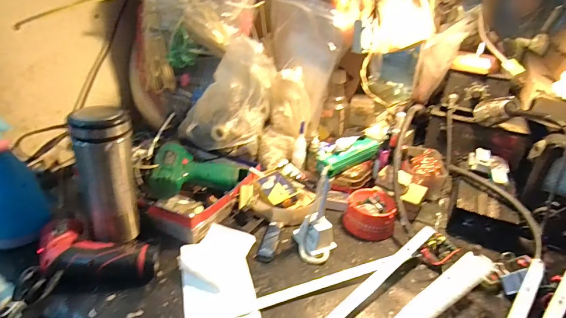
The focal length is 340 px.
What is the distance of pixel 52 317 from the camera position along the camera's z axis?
422 mm

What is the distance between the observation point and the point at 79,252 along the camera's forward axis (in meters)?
0.456

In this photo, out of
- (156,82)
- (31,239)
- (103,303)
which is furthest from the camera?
(156,82)

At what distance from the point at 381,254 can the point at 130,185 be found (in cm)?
39.0

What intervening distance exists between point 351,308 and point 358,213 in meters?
0.171

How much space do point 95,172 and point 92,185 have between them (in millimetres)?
20

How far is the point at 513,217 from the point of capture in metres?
0.537

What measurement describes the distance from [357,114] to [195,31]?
0.370 metres

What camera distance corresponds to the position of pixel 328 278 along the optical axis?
478mm

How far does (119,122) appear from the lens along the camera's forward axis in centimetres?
45.3

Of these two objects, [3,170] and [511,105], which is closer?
[3,170]

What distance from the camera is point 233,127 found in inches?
25.00

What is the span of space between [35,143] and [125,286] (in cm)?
33.3

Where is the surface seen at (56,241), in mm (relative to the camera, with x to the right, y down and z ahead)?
(-288, 106, 449)

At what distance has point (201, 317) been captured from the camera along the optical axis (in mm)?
417

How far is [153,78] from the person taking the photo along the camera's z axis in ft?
2.345

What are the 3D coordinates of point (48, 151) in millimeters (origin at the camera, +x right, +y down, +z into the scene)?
(-420, -14, 629)

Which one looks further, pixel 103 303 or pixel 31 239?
pixel 31 239

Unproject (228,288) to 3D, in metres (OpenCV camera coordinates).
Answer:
(-0.070, 0.168, 0.449)

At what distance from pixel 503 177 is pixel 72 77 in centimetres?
80.7

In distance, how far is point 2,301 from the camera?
41.5cm

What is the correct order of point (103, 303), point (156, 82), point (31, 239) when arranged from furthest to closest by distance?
point (156, 82) > point (31, 239) > point (103, 303)
